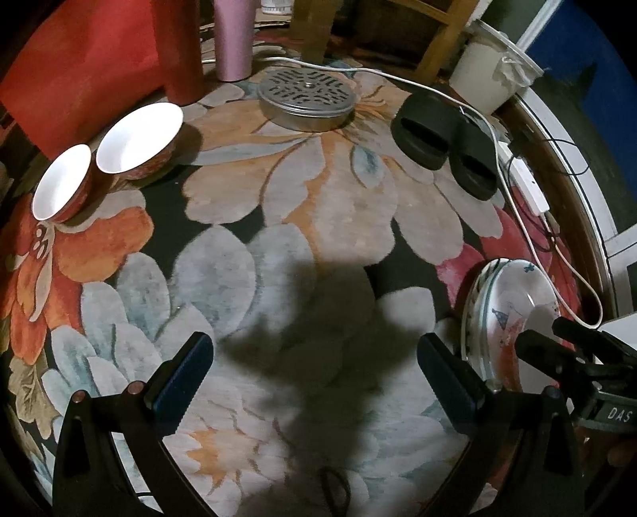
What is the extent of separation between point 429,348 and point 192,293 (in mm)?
192

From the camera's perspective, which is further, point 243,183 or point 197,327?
point 243,183

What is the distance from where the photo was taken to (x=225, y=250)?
8.59 inches

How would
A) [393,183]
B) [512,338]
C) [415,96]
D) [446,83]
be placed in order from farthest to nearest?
[446,83] > [415,96] > [393,183] > [512,338]

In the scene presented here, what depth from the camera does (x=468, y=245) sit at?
0.280 metres

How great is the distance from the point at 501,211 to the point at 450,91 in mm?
387

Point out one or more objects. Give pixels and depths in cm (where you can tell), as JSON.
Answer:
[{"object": "pink tumbler", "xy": [233, 40]}, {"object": "round metal perforated tin", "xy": [307, 98], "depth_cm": 26.1}, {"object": "white bucket", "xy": [490, 76]}]

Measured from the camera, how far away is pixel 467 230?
0.949ft

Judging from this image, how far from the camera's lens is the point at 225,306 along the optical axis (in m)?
0.203

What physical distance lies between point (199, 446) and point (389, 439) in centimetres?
17.8

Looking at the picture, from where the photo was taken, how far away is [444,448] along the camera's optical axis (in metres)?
0.188

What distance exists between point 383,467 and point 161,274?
28.8cm

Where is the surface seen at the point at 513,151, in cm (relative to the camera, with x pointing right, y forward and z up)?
(43.3, 36.5, 25.1)

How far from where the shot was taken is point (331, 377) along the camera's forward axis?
0.200 metres

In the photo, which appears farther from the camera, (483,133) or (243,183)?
(483,133)

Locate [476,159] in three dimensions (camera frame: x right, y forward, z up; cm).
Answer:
(24.4, 29.2, 16.2)

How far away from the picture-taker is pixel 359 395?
0.199 m

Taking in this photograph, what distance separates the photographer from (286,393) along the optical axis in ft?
0.619
